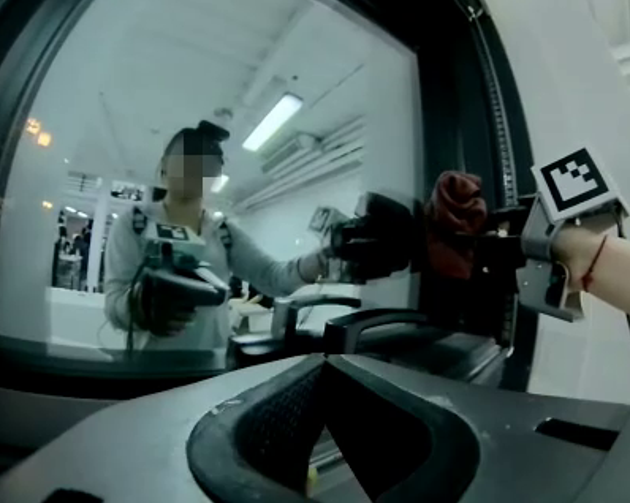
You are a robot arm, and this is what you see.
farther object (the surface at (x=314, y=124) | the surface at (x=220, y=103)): The surface at (x=314, y=124)
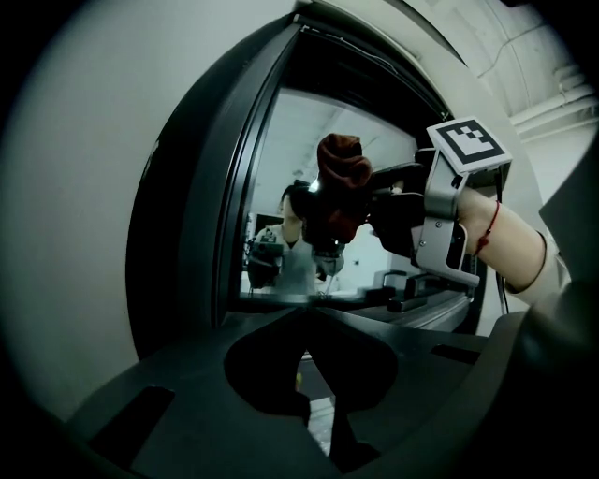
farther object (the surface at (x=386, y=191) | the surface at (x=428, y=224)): The surface at (x=386, y=191)
